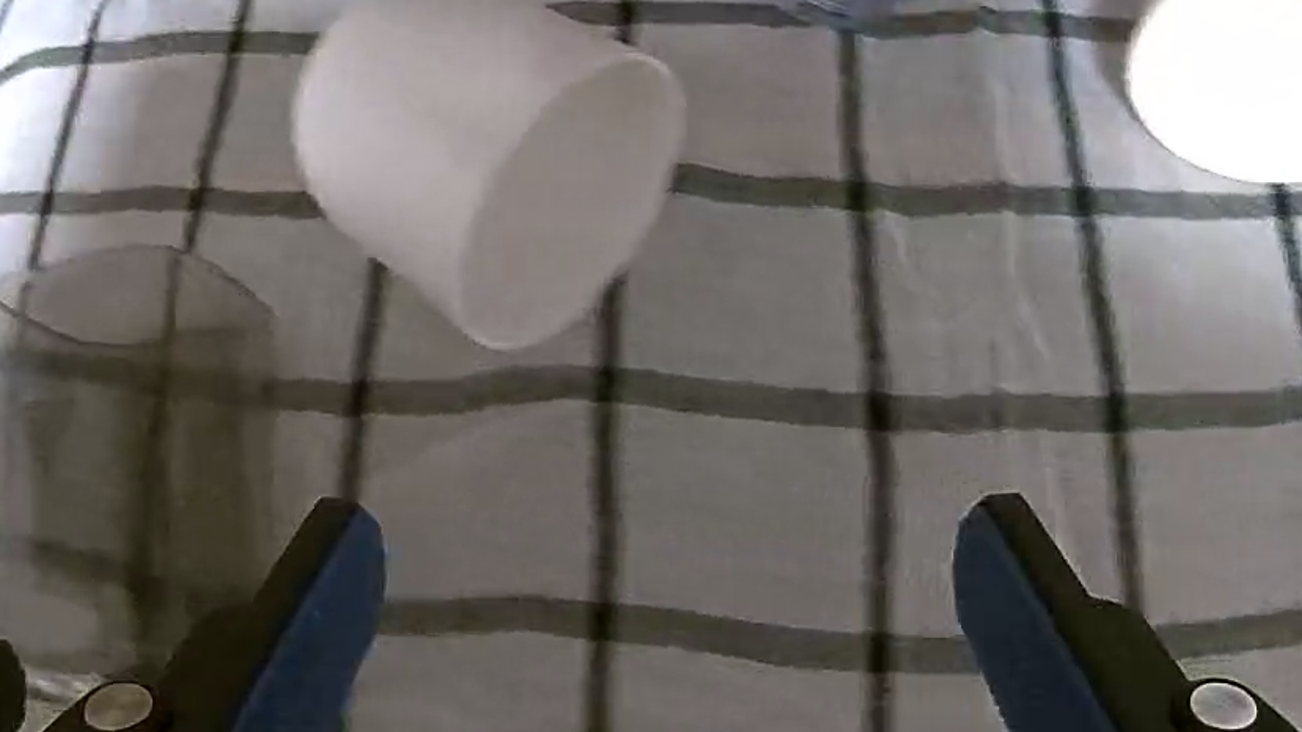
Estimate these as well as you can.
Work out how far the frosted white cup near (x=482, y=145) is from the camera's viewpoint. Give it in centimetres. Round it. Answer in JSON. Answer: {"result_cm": 17}
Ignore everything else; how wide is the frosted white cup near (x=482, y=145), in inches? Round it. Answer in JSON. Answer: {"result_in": 2}
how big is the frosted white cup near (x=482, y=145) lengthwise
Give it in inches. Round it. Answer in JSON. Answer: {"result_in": 3}
